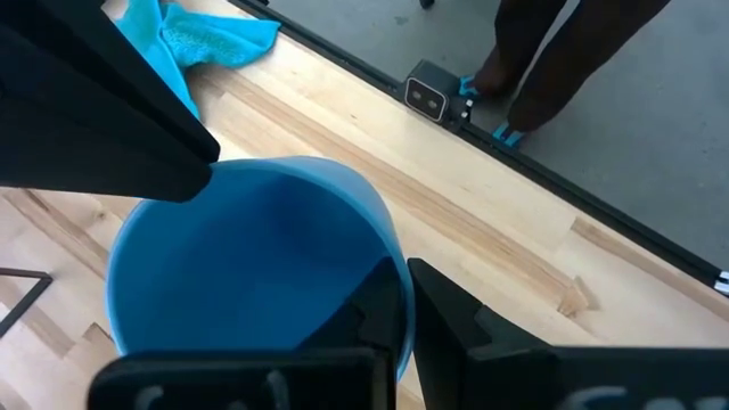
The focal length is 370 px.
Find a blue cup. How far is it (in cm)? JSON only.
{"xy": [239, 263], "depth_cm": 14.2}
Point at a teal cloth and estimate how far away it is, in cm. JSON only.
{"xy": [178, 38], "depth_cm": 40.7}
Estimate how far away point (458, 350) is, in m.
0.060
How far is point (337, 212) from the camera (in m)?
0.158
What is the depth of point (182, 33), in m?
0.415
